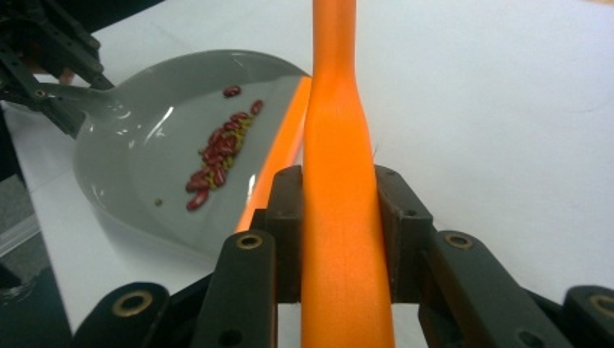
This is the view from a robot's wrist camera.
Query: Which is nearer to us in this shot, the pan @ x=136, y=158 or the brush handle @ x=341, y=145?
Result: The brush handle
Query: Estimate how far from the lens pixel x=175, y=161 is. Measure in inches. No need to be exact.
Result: 10 in
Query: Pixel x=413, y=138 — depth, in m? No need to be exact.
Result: 0.23 m
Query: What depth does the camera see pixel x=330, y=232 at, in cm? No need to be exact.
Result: 8 cm
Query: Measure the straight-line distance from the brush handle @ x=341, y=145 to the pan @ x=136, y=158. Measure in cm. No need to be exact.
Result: 22 cm
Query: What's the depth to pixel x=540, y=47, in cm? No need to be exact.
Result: 28 cm
